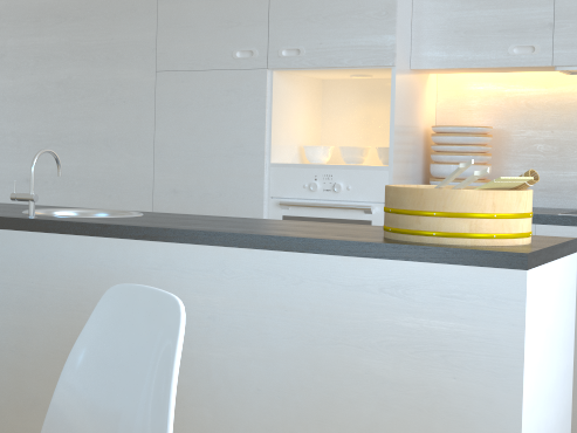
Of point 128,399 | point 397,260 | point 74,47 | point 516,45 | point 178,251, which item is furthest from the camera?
point 74,47

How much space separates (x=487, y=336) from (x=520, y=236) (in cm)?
31

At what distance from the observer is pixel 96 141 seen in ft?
16.9

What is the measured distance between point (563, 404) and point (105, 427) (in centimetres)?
143

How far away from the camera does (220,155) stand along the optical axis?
484 centimetres

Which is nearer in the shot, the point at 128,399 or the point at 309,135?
the point at 128,399

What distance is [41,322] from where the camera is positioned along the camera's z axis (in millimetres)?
3079

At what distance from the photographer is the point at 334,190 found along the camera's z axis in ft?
15.2

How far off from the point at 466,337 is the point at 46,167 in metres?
3.27

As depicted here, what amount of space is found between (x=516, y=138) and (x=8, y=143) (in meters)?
2.57

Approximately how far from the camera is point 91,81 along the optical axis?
16.9 ft

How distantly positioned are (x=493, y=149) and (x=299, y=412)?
2497 mm

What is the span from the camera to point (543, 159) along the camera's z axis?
15.8 ft

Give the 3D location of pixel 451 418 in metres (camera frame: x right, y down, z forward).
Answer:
(0.38, 0.48, 2.56)

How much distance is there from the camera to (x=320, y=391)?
2698 millimetres

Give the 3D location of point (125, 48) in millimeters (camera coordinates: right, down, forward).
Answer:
(-801, -830, 5042)

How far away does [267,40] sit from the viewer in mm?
4712

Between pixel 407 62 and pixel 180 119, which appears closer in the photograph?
pixel 407 62

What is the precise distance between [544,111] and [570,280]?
2.01m

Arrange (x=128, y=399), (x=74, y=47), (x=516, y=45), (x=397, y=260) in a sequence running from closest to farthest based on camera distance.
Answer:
(x=128, y=399) → (x=397, y=260) → (x=516, y=45) → (x=74, y=47)

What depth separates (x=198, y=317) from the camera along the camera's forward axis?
284 centimetres

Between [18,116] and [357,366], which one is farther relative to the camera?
[18,116]

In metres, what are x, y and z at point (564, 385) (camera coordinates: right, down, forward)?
(0.74, 0.46, 2.93)
